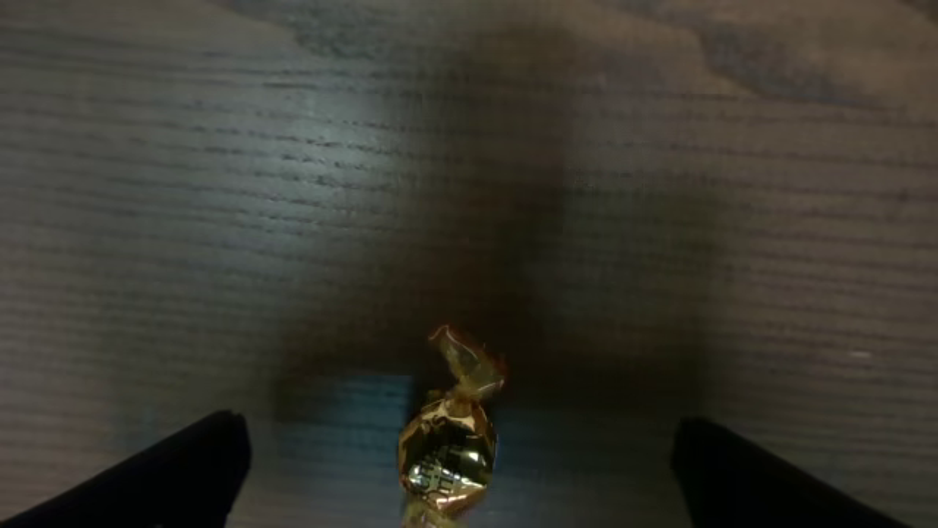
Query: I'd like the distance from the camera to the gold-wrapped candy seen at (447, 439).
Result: The camera is separated from the gold-wrapped candy seen at (447, 439) by 9.7 centimetres.
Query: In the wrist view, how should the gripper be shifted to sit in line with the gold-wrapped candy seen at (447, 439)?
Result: Aligning the claw with the gold-wrapped candy seen at (447, 439) in the gripper frame takes 0.4 centimetres left and 0.2 centimetres down.
